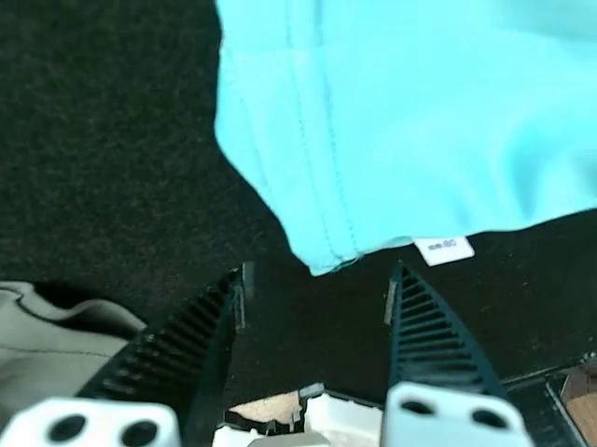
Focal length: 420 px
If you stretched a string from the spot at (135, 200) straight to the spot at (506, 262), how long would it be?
13.6 cm
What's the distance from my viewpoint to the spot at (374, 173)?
12.8 cm
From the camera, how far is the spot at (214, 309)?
11.1 cm
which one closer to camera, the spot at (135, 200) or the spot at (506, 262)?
The spot at (135, 200)
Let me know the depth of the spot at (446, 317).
10.2 cm
